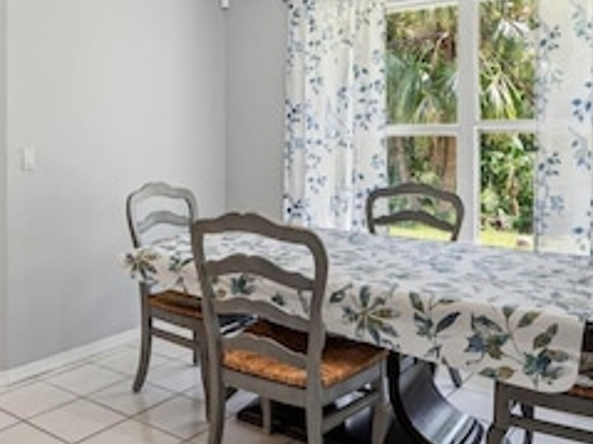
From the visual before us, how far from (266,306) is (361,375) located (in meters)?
0.45

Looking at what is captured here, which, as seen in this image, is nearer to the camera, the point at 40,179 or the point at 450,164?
the point at 40,179

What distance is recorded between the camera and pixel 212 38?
4505 millimetres

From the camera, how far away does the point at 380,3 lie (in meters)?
3.93

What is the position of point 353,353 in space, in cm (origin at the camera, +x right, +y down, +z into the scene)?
(19, 47, 261)

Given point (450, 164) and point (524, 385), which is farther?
point (450, 164)

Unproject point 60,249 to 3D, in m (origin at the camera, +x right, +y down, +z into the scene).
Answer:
(-1.32, 0.15, 3.52)

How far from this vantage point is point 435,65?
397 centimetres

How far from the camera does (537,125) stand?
3.54m

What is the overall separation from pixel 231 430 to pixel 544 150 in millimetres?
2056

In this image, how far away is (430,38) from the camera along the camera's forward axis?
3.97 meters

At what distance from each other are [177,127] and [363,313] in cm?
235

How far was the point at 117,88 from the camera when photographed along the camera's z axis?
149 inches

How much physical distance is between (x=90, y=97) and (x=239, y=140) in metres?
1.29

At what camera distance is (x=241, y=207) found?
4675mm

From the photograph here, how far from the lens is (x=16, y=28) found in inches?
122

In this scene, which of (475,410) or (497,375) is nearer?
(497,375)

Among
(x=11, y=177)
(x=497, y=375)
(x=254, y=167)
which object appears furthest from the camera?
(x=254, y=167)

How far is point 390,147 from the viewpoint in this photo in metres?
4.15

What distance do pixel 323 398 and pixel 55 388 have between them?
1628 millimetres

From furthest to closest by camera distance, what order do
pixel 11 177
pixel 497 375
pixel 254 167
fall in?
pixel 254 167 > pixel 11 177 > pixel 497 375

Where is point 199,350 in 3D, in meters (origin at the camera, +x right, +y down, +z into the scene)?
(-0.47, 0.57, 3.07)

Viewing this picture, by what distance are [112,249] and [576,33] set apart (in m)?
2.74
